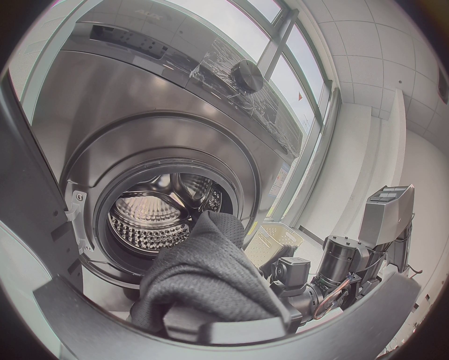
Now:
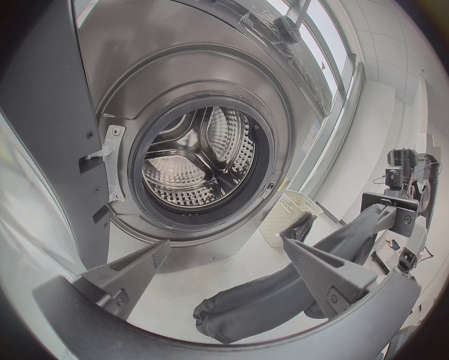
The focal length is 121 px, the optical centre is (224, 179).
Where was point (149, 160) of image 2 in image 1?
[123, 199]
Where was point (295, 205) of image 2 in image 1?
[273, 239]
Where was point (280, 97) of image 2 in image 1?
[240, 152]
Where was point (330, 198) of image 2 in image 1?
[313, 221]
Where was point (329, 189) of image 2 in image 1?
[311, 213]
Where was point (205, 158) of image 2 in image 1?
[178, 198]
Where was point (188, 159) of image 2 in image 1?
[161, 199]
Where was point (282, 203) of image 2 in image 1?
[260, 236]
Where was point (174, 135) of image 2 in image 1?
[147, 177]
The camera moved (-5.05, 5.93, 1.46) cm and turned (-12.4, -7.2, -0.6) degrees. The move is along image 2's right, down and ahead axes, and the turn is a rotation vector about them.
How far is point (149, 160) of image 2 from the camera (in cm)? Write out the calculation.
In image 1: (123, 199)
Lens distortion: too large to triangulate
Estimated depth ~ 43.3 cm
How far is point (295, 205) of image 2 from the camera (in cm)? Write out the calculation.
In image 1: (273, 239)
Lens distortion: too large to triangulate
Estimated depth ~ 63.9 cm
